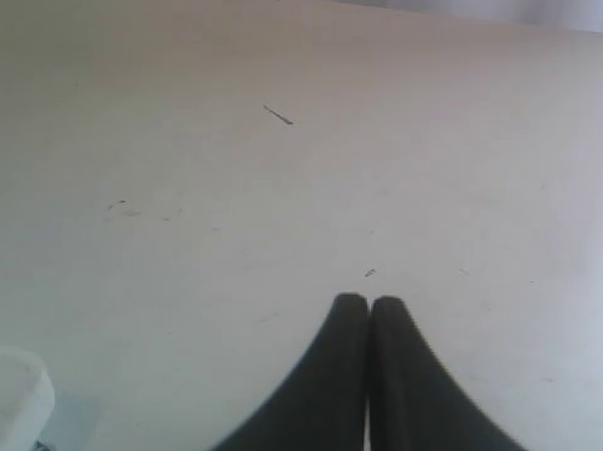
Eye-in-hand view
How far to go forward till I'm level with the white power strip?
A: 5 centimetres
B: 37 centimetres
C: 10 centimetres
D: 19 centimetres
C
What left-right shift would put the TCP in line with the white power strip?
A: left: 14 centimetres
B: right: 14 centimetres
A
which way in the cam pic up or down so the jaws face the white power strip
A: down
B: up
A
